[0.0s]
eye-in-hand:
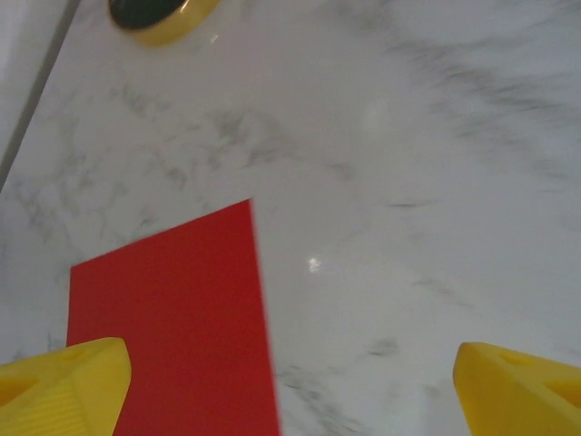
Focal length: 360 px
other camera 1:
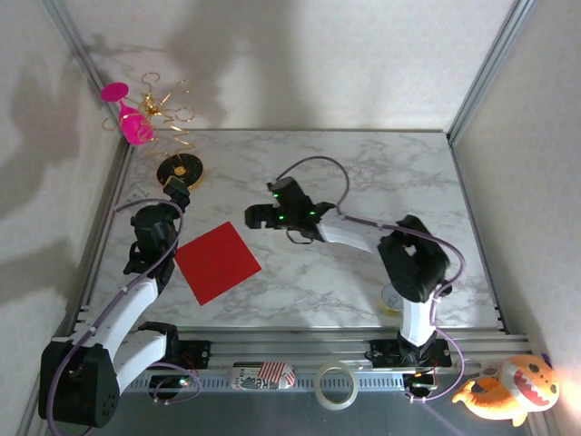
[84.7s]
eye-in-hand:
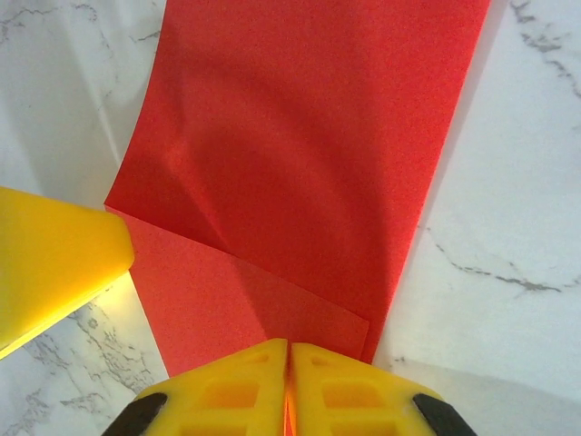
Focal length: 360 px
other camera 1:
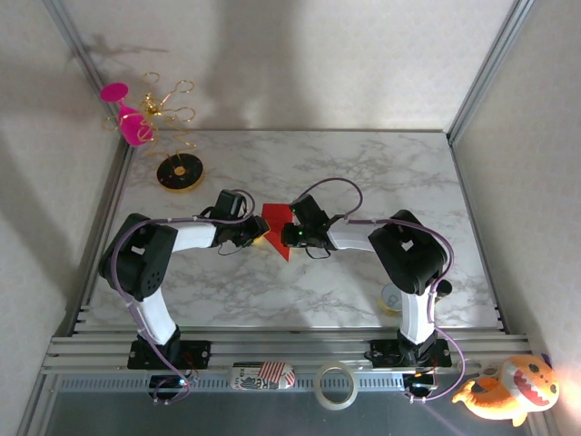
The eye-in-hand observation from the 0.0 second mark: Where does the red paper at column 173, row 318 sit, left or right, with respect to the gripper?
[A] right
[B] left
[B]
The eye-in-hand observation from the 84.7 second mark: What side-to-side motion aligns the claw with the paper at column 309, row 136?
Right by 0.004 meters
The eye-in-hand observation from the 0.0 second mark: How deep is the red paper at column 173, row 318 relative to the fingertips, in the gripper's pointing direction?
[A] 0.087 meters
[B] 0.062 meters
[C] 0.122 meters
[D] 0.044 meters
[C]
